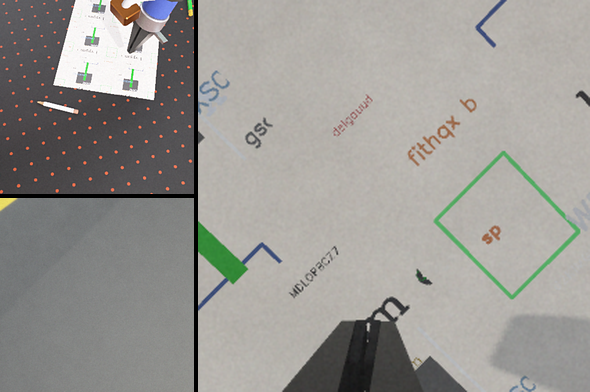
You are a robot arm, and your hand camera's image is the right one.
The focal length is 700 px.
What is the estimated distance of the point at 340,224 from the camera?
15.8 cm

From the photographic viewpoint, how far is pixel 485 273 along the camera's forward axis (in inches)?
6.32

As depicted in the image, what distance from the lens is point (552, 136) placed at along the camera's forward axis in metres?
0.16

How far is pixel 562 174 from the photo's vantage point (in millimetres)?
161

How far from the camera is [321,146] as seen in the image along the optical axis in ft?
0.52

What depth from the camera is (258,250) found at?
157 mm

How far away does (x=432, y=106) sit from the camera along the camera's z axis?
159mm
